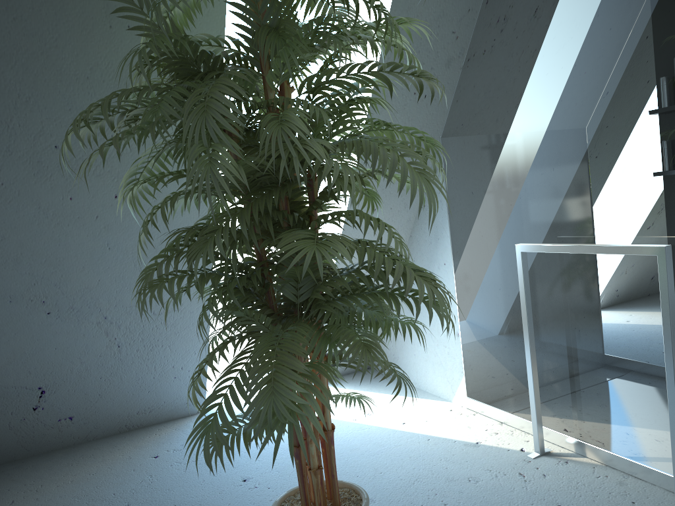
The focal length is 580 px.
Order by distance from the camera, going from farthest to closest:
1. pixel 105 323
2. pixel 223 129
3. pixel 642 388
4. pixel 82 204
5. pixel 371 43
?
1. pixel 105 323
2. pixel 82 204
3. pixel 642 388
4. pixel 371 43
5. pixel 223 129

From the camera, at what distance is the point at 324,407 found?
1.63 meters

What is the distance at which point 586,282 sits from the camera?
2185mm

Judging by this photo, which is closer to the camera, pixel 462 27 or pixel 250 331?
pixel 250 331

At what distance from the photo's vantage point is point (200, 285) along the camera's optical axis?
55.5 inches

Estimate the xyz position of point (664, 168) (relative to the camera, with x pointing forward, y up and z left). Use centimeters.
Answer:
(185, 27, -103)

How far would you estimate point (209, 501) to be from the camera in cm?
231

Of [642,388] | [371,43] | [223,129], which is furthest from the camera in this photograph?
[642,388]

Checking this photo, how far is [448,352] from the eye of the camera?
9.98 ft

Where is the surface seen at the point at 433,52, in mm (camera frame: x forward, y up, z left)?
(2524, 867, -414)

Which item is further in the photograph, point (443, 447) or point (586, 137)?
point (443, 447)

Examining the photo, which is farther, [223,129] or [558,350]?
[558,350]

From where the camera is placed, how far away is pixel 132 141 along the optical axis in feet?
7.18

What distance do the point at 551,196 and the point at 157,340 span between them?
1.94m

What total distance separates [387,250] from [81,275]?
5.19 ft

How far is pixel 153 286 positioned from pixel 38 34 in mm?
1020

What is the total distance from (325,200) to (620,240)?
3.82ft

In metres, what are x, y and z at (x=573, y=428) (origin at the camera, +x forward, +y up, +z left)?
(2.35, -0.70, -0.95)

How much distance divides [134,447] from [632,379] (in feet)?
7.61

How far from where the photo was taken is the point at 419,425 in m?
2.82

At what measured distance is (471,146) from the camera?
8.71 ft

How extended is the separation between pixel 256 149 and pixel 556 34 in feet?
4.21

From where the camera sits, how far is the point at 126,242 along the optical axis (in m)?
2.45
